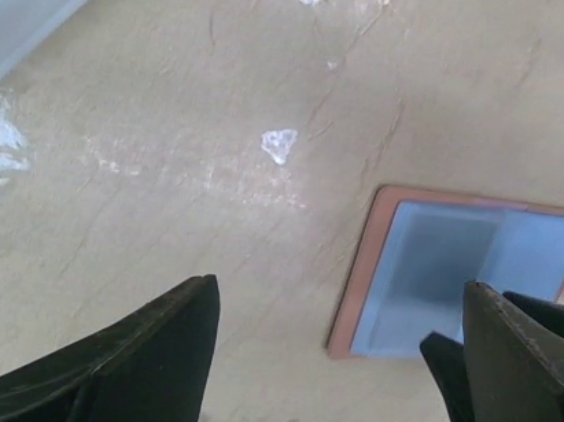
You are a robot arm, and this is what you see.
measured depth of the surface at <170, 244> ... 27.3 cm
the surface at <202, 85> camera depth ... 24.4 cm
the surface at <29, 184> depth ... 24.3 cm
the surface at <188, 137> → the surface at <29, 184> length ... 6.2 cm
deeper of the surface at <369, 207> and the surface at <188, 137> ... the surface at <369, 207>
measured depth of the surface at <426, 350> ... 28.5 cm
the surface at <314, 117> z distance from camera ... 26.5 cm
